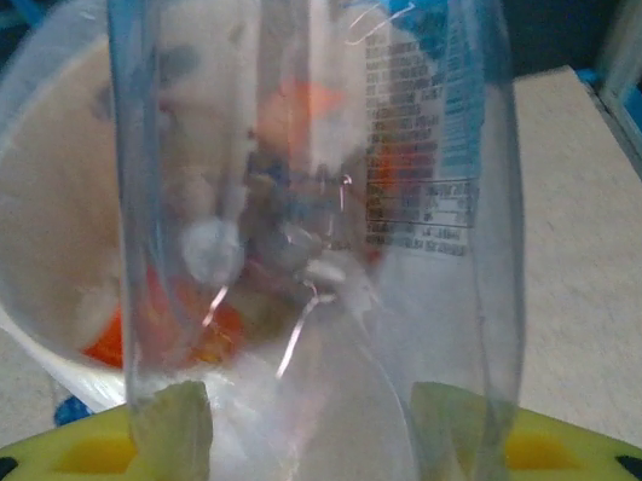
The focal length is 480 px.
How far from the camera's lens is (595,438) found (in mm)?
69

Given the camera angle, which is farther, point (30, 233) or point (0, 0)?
point (0, 0)

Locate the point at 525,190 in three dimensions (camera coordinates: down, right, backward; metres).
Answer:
(-0.058, 0.234, -0.548)

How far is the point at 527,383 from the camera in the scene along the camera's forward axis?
44.7 cm

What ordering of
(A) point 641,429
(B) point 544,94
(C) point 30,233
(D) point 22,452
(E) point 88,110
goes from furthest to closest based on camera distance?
(B) point 544,94, (A) point 641,429, (E) point 88,110, (C) point 30,233, (D) point 22,452

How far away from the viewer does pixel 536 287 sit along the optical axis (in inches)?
19.32

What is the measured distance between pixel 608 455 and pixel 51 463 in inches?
2.93

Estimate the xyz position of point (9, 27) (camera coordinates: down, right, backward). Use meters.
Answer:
(-0.228, -0.332, -0.483)

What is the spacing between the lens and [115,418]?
0.240ft

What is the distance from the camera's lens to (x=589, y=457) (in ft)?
0.210

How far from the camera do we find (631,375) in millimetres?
438

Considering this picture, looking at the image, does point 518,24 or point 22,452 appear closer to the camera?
point 22,452

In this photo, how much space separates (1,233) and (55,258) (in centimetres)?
3.8

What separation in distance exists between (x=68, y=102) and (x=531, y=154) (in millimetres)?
498

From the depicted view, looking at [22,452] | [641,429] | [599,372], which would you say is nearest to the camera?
[22,452]

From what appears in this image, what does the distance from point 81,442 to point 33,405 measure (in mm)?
538

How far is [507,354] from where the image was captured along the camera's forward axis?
45.3 centimetres

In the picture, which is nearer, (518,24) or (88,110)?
(88,110)

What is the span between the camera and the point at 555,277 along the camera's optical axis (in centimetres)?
49.3

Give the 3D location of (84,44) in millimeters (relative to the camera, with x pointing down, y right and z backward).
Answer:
(-129, -156, -301)

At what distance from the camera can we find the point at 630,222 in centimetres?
51.0

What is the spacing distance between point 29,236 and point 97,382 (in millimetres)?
125
